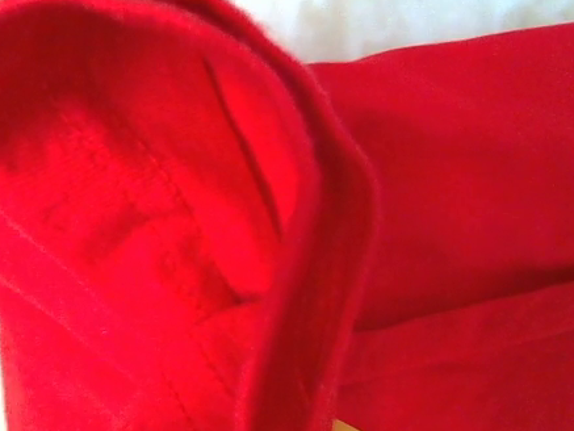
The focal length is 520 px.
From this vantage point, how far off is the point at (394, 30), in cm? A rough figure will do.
18 centimeters
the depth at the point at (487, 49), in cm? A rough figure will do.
18 centimeters
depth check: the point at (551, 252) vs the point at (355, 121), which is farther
the point at (551, 252)
